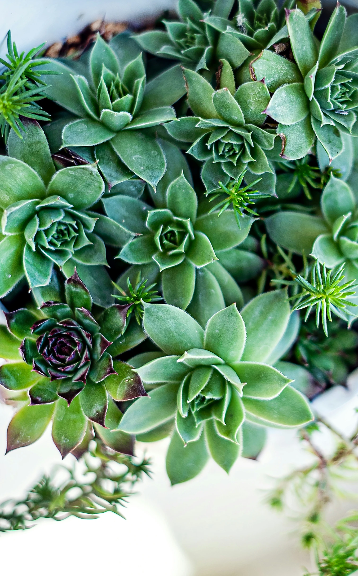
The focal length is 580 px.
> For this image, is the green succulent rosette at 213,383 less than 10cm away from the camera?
No.
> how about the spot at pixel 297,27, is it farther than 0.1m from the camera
Yes.
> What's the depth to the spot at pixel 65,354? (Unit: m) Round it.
0.23m from the camera.
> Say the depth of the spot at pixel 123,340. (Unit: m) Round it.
Maybe 0.24m.
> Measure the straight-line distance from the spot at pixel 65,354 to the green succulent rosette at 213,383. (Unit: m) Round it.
I get 0.06m.
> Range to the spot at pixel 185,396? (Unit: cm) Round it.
The spot at pixel 185,396 sits about 23cm away.
